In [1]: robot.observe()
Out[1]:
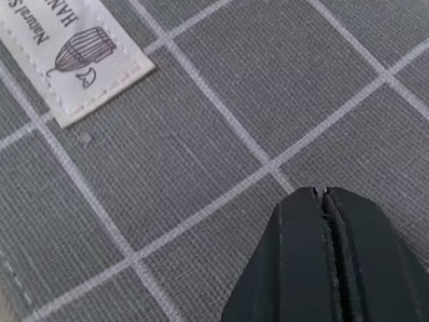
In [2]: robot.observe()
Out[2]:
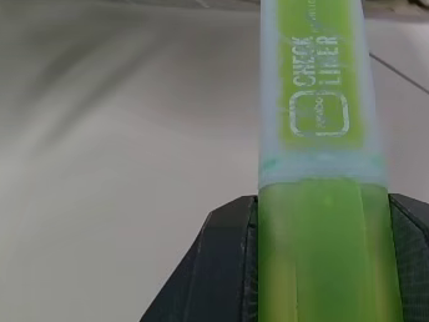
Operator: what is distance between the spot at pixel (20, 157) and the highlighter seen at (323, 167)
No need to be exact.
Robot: 160 millimetres
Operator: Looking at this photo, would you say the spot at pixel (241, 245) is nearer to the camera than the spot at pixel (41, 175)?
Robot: yes
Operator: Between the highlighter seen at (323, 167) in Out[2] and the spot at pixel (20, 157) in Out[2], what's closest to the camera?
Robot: the highlighter seen at (323, 167) in Out[2]
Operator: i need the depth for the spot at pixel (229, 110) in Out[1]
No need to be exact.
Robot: 110 millimetres
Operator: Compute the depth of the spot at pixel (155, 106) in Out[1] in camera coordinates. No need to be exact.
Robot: 112 millimetres
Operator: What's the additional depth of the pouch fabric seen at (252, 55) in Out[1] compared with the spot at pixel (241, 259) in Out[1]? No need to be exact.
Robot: 22 millimetres
